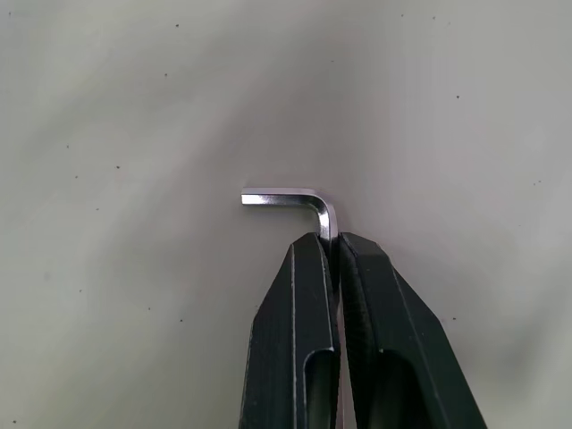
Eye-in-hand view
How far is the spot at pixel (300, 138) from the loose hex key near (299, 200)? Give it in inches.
That's roughly 0.7 in.
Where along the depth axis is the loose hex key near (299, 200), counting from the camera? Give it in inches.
About 3.9 in.
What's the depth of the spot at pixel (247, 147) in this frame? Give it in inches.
About 4.1 in.
